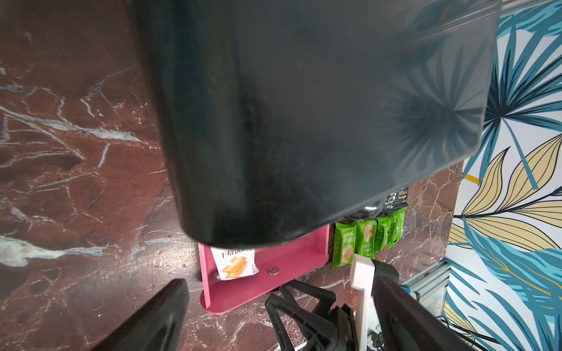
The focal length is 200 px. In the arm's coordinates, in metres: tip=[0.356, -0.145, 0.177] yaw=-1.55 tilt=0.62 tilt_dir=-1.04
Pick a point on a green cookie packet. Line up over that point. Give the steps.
Green cookie packet: pixel (366, 230)
Spot straight below the gripper: (207, 198)
Error right in the image ~ 0.272 m
Error up in the image ~ -0.096 m
Image right, in the arm's axes = (cos(yaw), sin(yaw)) = (cos(-1.55), sin(-1.55)) = (0.021, -1.000)
Image up, in the arm's axes = (-sin(yaw), cos(yaw)) = (1.000, 0.021)
Move = error right * image right + error up * image up = 0.272 * (0.021, -1.000) + (-0.096) * (1.000, 0.021) = (-0.090, -0.274) m
Target = tip + move = (0.356, -0.145) + (-0.090, -0.274) = (0.266, -0.419) m
Distance to move = sqrt((-0.090)**2 + (-0.274)**2) = 0.288 m
Lined up before moving (within 0.02 m)? 0.288 >= 0.02, so no
